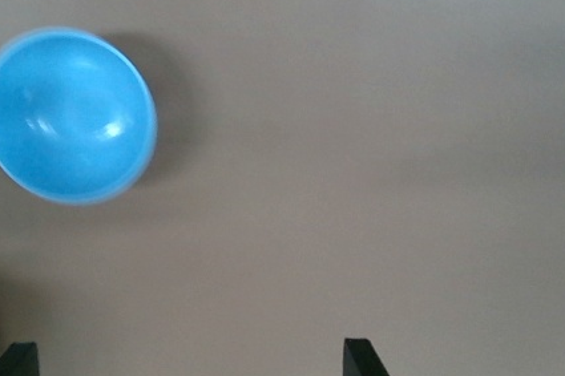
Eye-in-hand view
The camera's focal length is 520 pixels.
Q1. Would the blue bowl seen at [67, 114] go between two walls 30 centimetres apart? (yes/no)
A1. Yes.

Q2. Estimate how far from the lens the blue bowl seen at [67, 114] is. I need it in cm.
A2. 43.9 centimetres.

